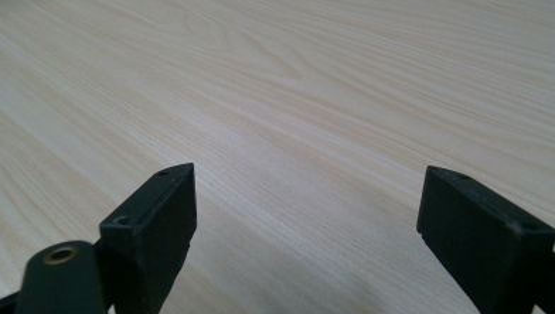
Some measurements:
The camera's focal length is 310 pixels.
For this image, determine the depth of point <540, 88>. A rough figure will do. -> Somewhere near 20 centimeters.
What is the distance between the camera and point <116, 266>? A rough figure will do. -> Somewhere near 6 centimeters.
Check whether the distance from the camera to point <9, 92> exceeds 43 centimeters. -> no
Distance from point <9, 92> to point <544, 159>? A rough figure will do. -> Close to 32 centimeters.
